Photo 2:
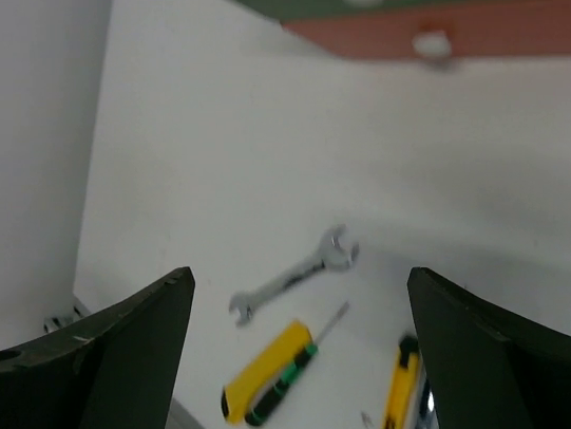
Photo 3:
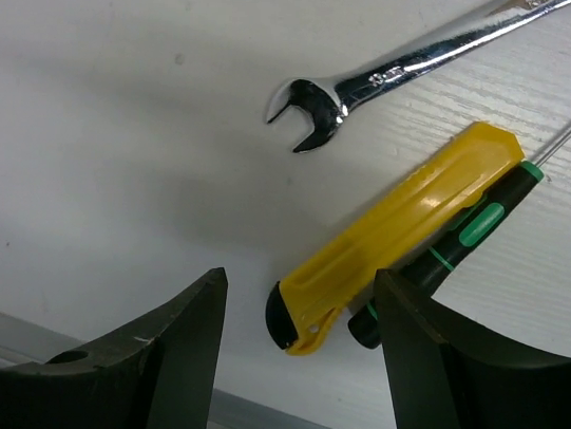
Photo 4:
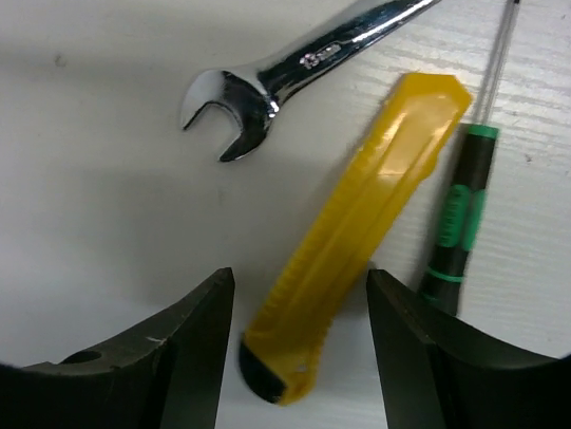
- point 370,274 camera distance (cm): 13.9
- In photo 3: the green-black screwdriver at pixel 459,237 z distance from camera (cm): 15.7
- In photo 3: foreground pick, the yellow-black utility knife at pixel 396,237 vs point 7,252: yellow-black utility knife at pixel 396,237
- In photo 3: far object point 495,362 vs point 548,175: point 548,175
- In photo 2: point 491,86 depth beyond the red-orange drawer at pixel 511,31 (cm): 4.7
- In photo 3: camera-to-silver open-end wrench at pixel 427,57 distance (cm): 15.6
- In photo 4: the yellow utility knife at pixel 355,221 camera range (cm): 13.2
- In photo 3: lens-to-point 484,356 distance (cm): 6.9
